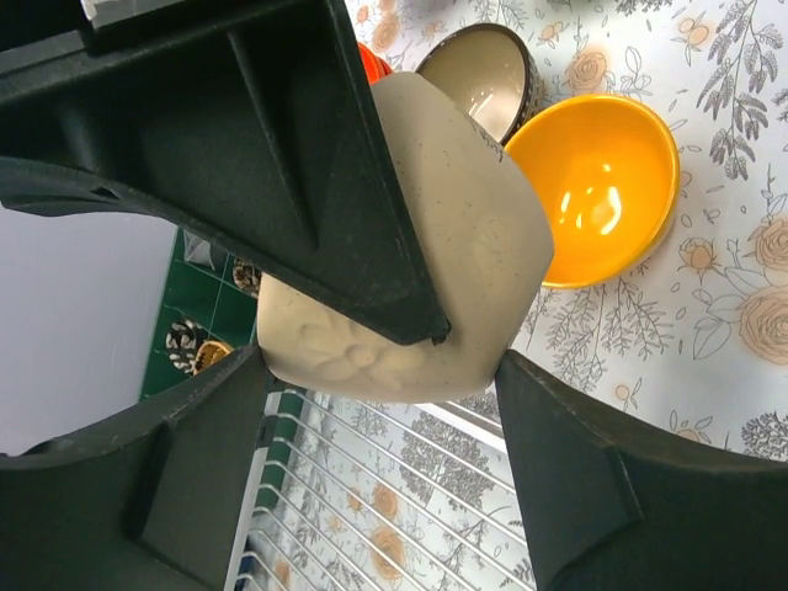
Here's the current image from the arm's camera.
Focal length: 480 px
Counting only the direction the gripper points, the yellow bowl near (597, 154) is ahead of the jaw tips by 17 centimetres.
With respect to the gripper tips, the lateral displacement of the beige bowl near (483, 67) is 7 centimetres to the right.
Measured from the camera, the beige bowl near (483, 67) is 35 centimetres away.
